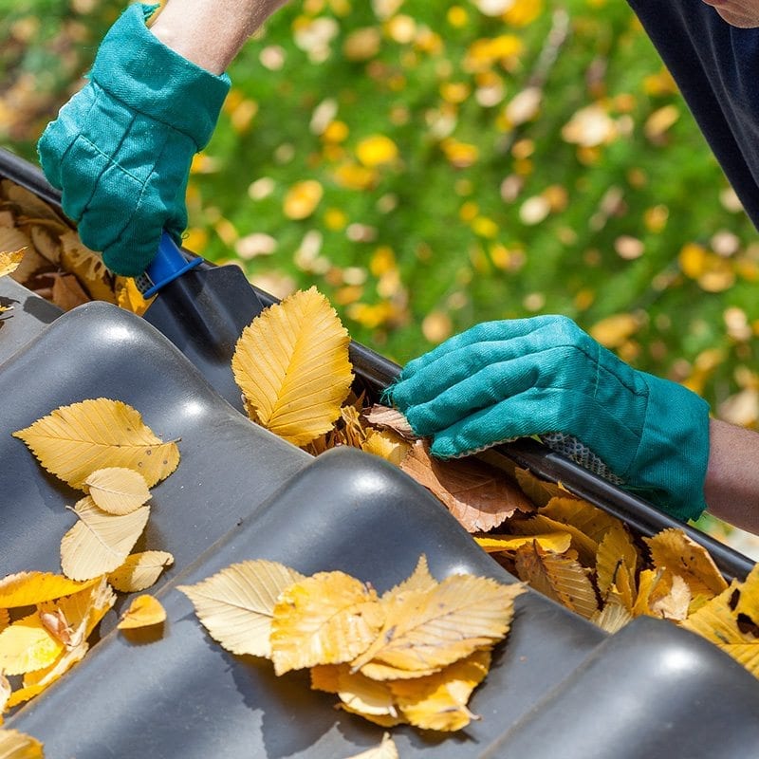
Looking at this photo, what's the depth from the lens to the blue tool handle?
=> 115.1 centimetres
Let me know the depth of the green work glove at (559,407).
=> 103.9 centimetres
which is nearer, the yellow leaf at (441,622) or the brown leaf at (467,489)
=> the yellow leaf
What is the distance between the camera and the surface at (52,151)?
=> 115.1 centimetres
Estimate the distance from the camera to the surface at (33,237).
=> 124.9 centimetres
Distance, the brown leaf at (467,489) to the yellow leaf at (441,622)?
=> 19.8 centimetres
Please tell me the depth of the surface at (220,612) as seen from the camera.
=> 86.3 centimetres
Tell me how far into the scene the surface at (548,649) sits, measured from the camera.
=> 85.5 centimetres
